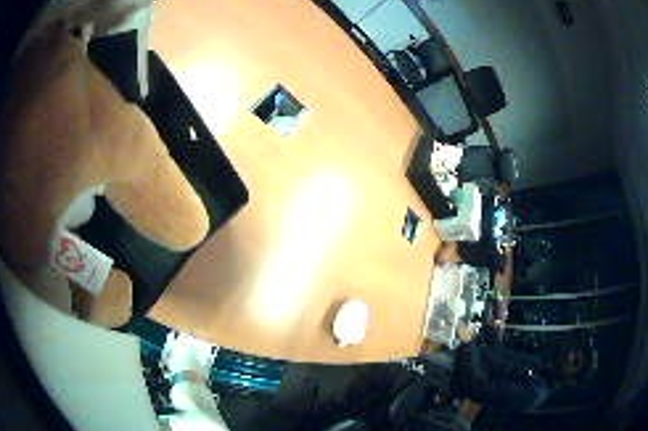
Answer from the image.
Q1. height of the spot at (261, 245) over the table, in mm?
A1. 0

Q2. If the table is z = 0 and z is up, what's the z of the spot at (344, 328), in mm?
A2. 82

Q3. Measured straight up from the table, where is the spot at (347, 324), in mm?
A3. 86

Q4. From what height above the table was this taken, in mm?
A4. 551

